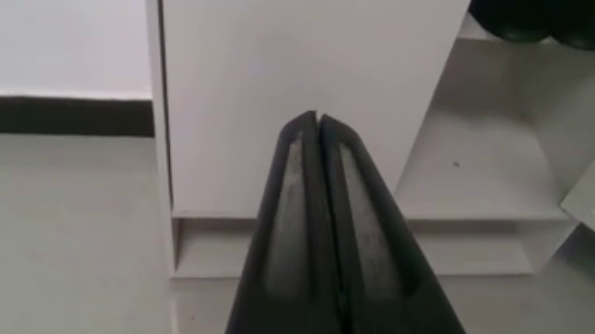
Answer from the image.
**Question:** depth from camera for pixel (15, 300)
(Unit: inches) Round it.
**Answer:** 20 in

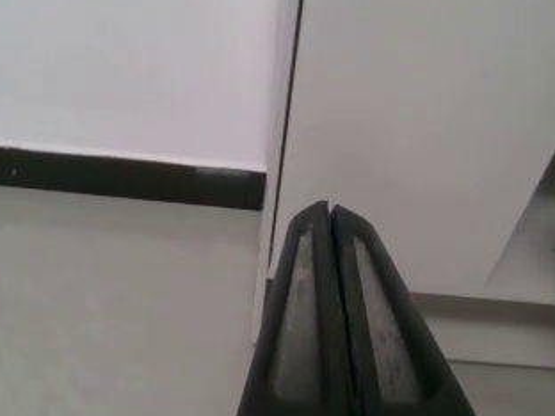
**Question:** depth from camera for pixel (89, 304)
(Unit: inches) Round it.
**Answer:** 23 in

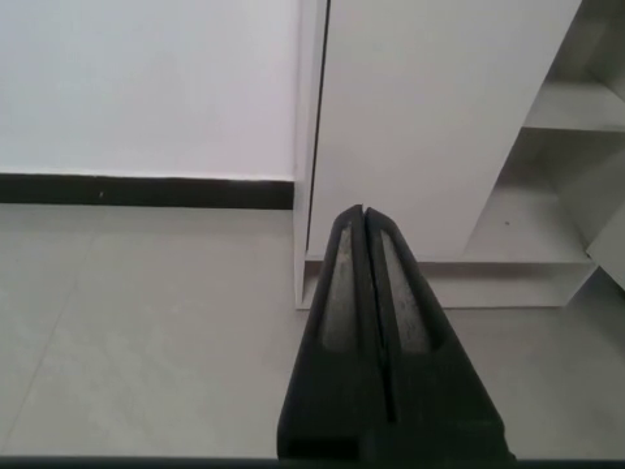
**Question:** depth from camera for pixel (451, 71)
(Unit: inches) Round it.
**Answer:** 14 in

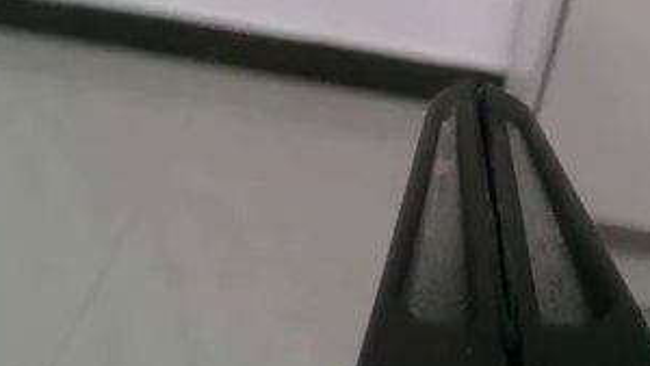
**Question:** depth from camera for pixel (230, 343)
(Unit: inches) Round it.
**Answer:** 22 in

